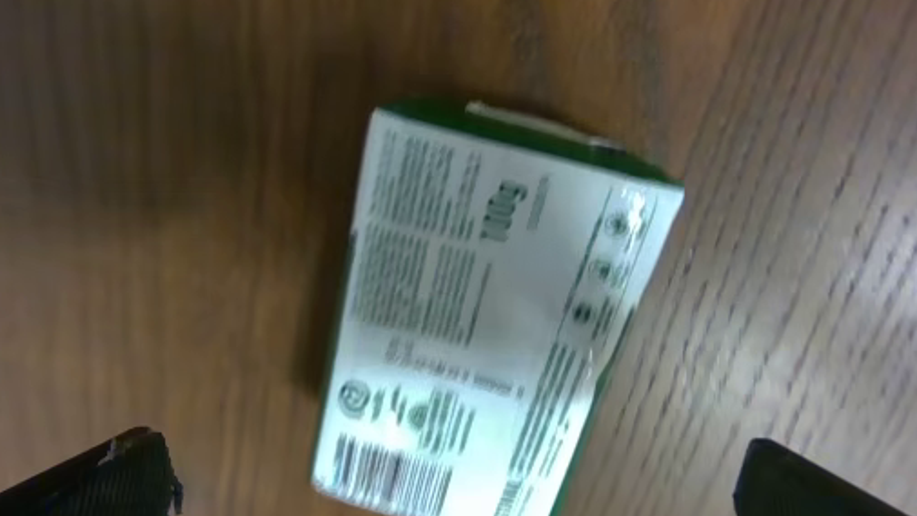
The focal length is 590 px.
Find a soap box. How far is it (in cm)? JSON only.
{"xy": [514, 217], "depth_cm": 10.3}
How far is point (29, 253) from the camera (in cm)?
15.5
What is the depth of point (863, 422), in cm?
13.5
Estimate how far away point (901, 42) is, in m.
0.110
